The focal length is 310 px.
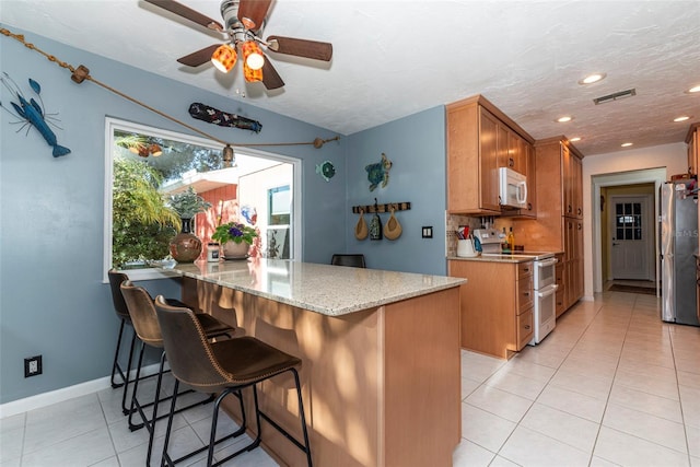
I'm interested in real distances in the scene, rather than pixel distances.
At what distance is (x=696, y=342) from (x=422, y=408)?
12.3ft

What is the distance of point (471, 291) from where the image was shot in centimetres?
308

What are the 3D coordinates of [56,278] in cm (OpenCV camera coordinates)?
(-204, 31, 218)

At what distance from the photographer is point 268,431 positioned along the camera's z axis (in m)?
1.68

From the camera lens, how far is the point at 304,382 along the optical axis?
4.81 feet

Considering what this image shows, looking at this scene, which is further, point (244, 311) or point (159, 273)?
point (159, 273)

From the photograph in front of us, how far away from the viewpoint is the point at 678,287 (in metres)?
3.90

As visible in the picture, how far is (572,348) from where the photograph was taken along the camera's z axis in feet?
10.1

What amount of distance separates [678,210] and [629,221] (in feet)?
15.1

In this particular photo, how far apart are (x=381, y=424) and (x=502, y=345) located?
2188 mm

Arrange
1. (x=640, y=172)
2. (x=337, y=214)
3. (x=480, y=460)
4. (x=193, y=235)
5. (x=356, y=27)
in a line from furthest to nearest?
(x=640, y=172) → (x=337, y=214) → (x=193, y=235) → (x=356, y=27) → (x=480, y=460)

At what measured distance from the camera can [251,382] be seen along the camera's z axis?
1195 millimetres

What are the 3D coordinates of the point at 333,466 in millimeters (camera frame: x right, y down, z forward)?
(-72, 987, 1328)

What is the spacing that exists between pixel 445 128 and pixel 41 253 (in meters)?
3.48

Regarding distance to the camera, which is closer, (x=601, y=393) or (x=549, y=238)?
(x=601, y=393)

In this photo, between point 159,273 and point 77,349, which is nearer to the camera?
point 77,349

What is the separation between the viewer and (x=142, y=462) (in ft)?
5.27

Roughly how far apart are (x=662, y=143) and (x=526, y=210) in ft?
8.07

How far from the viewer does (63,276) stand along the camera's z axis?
7.25 feet

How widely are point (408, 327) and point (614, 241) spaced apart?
29.7ft

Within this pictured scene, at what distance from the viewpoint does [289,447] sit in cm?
155

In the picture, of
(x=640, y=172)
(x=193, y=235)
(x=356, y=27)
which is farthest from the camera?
(x=640, y=172)

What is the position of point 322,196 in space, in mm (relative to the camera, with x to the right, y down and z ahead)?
(-349, -465, 3924)
